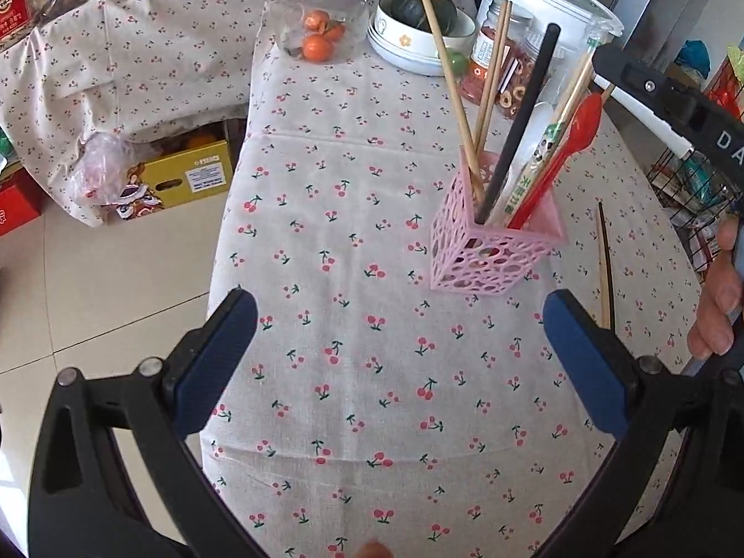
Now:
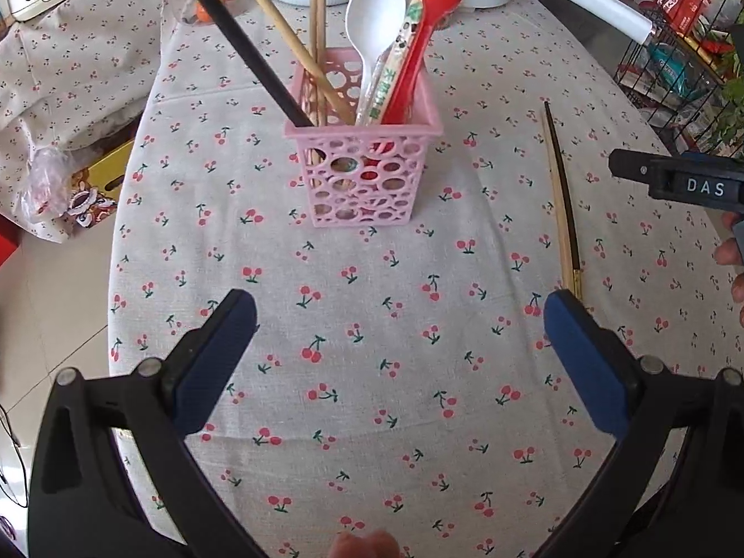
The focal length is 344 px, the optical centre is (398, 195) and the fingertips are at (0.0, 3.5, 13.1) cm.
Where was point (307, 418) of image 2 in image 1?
[416, 444]
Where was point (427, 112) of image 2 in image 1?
[557, 224]
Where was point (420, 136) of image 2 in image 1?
[550, 242]
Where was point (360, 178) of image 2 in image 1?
[492, 262]
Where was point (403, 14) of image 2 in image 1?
[543, 132]
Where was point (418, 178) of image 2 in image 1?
[531, 267]
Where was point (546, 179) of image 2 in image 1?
[597, 269]
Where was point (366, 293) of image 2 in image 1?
[469, 347]
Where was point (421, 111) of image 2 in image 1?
[549, 219]
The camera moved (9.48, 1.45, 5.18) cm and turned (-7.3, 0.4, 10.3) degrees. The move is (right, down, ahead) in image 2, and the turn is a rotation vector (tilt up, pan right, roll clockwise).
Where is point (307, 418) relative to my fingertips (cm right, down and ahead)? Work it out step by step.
In image 1: (416, 444)
Lens distortion: too large to triangulate
Depth by eye ≈ 16.7 cm
Right of the camera ≈ -5.4 cm
Down from the camera ≈ 13.2 cm
Offset = (right, down, depth) − fingertips = (-5.4, 13.2, 16.7) − (0.0, 3.5, 13.1) = (-5.4, 9.7, 3.6) cm
Between the fingers? no
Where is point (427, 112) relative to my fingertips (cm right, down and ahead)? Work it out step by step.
In image 1: (557, 224)
Lens distortion: too large to triangulate
Depth by eye ≈ 17.1 cm
Right of the camera = (x − centre x) × depth / focal length = (427 − 398) × 17.1 / 344 = 1.4 cm
Down from the camera = (y − centre y) × depth / focal length = (112 − 195) × 17.1 / 344 = -4.1 cm
Offset = (right, down, depth) − fingertips = (1.4, -4.1, 17.1) − (0.0, 3.5, 13.1) = (1.4, -7.6, 4.0) cm
Between the fingers? no
